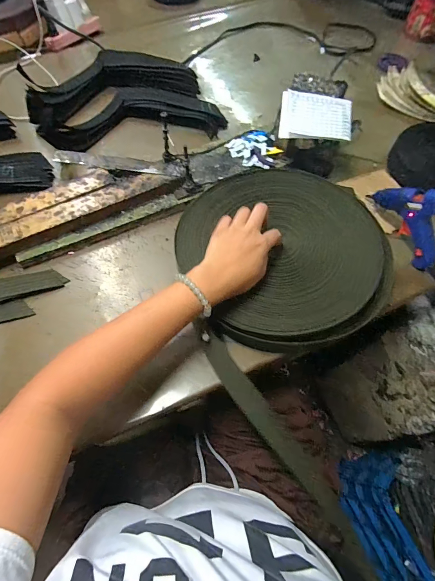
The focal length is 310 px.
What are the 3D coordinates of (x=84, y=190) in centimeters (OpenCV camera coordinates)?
(-20.6, -15.2, 47.7)

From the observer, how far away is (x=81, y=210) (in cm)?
46.4

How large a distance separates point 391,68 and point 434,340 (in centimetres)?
54.5

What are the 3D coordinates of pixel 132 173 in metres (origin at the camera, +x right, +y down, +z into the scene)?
(-0.137, -0.184, 0.499)

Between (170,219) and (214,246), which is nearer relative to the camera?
(214,246)

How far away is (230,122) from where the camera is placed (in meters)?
0.636

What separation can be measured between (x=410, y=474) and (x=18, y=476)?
29.83 inches

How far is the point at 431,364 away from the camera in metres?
0.566

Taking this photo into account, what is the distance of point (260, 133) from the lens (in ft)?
1.917

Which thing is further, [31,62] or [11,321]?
[31,62]

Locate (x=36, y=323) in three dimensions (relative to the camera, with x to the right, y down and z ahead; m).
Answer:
(-0.252, 0.046, 0.416)

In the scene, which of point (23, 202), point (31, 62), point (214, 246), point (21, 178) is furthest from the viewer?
point (31, 62)

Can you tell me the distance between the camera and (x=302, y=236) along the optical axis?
45.7cm

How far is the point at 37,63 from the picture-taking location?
2.215 feet

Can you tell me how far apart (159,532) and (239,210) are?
346mm

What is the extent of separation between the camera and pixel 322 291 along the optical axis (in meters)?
0.417

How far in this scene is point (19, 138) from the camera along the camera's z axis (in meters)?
0.594

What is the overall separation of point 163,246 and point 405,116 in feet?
1.794

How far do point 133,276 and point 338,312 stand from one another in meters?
0.288

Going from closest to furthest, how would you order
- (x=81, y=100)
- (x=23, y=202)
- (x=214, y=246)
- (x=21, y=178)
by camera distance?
(x=214, y=246) → (x=23, y=202) → (x=21, y=178) → (x=81, y=100)

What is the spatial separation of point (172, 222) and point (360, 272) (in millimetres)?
285

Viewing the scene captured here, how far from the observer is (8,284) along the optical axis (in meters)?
0.438
